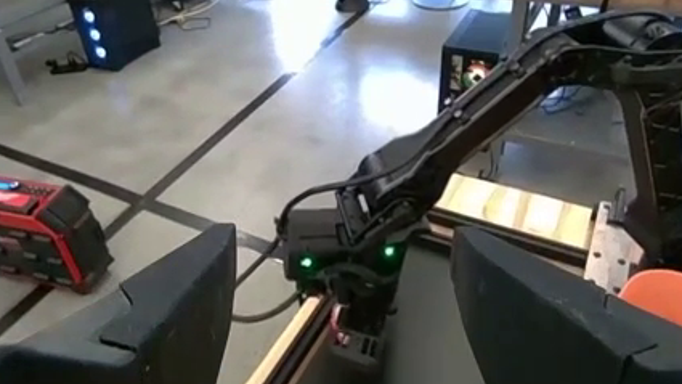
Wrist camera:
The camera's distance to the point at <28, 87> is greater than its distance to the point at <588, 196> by 1.0 metres.
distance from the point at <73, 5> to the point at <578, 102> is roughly 2.9 metres
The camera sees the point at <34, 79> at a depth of 3.2 metres.
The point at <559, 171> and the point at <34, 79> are 3.1 metres apart.
